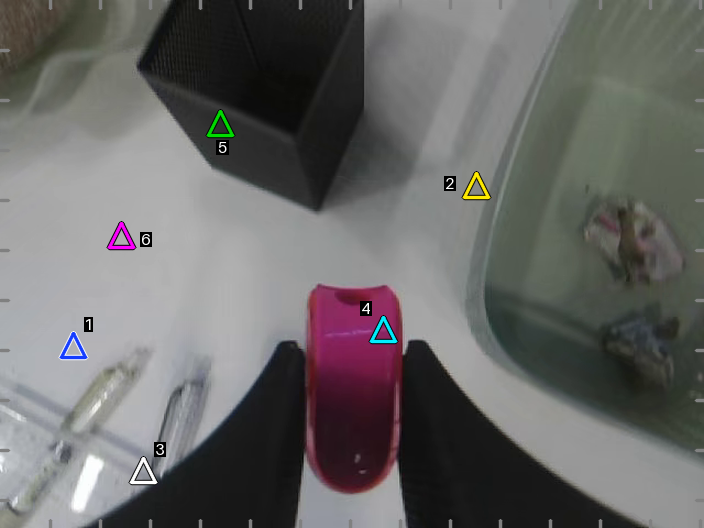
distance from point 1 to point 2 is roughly 24.9cm
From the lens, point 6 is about 31.8cm away.
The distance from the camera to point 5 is 23.6cm.
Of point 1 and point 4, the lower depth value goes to point 4.
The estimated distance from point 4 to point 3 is 24.0cm.
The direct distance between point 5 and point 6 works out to 12.3cm.
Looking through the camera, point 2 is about 32.1cm away.
